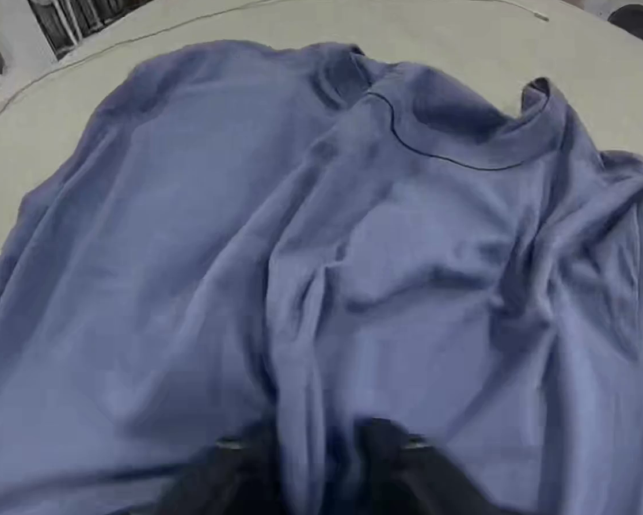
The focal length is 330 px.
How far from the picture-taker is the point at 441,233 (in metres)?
0.122

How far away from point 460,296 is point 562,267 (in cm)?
5.1

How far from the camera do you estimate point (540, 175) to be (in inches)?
5.27

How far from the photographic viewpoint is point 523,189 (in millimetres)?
131

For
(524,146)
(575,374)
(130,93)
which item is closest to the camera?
(575,374)

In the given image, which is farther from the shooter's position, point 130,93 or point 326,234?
point 130,93

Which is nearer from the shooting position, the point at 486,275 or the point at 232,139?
the point at 486,275

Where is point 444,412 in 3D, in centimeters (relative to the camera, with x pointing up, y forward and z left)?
(-5.2, 9.8, -4.2)

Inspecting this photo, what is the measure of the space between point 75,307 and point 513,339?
0.182m

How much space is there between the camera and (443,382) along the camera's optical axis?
10.3cm

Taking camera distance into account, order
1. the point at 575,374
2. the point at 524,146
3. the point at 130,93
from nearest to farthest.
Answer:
the point at 575,374, the point at 524,146, the point at 130,93

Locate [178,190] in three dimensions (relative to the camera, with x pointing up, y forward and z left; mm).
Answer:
(32, 142, 67)

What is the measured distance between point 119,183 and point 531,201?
0.198m

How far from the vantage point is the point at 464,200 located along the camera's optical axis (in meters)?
0.130

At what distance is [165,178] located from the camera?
0.146 m

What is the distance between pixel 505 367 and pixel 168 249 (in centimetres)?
14.0

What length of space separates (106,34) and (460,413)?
595 millimetres

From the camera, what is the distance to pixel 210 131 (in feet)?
0.511

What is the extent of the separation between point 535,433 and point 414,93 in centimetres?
16.1

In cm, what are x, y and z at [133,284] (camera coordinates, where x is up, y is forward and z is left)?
(-1.0, 12.2, 7.8)

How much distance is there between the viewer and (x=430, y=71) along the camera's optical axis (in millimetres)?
151

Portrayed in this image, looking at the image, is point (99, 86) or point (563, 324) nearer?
point (563, 324)

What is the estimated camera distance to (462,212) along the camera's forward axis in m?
0.128
